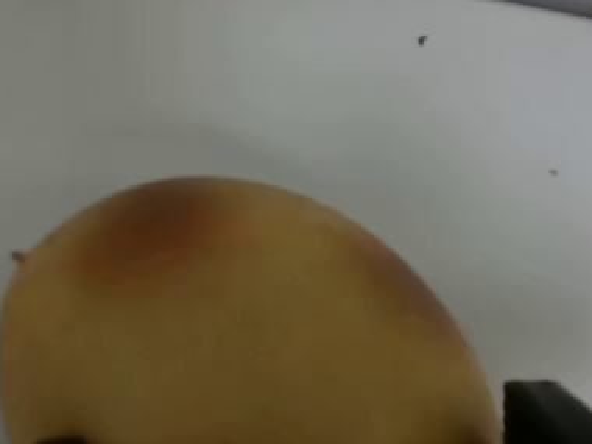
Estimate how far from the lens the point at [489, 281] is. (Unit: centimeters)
Around 17.4 cm.

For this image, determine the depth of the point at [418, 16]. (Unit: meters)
Estimated at 0.189 m.

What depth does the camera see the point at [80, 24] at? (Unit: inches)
The camera is 6.9 in from the point at [80, 24].

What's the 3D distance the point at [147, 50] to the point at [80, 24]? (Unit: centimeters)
About 1.3 cm, straight-line.

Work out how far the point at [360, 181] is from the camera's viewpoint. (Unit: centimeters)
About 17.6 cm.

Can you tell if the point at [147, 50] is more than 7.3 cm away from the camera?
Yep.

